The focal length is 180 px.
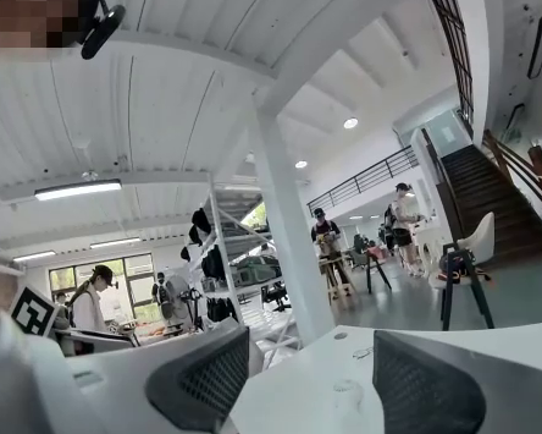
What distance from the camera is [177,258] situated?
17.737 ft

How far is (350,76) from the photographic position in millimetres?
4928

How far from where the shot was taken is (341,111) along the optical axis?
623.9 cm

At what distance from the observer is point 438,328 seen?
891mm

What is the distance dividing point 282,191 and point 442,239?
2.465 m

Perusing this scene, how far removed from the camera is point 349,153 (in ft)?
23.245

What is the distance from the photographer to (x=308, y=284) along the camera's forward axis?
4.477 feet

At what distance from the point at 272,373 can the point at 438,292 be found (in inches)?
85.04

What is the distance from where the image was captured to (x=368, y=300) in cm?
223.7

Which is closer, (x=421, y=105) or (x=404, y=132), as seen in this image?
(x=421, y=105)

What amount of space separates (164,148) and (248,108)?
1.227m

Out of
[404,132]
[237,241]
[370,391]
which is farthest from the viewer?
[404,132]

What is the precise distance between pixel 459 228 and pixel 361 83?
598.7cm

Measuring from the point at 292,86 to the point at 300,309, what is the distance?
1953 mm

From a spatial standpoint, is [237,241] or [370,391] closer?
[370,391]

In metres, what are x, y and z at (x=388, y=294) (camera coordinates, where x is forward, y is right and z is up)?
(2.127, 1.660, -1.089)

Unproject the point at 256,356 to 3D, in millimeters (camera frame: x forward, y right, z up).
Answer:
(997, -125, -880)

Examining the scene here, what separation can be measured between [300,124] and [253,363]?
6983 mm

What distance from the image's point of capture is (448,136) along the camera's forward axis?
14.883 feet

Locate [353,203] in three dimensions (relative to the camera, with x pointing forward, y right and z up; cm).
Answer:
(672.3, 318.5, 58.3)

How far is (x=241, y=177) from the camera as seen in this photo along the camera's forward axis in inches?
232.40

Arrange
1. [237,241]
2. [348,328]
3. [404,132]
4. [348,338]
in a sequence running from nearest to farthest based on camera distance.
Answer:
[348,338] → [348,328] → [237,241] → [404,132]

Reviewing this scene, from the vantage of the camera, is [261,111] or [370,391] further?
[261,111]
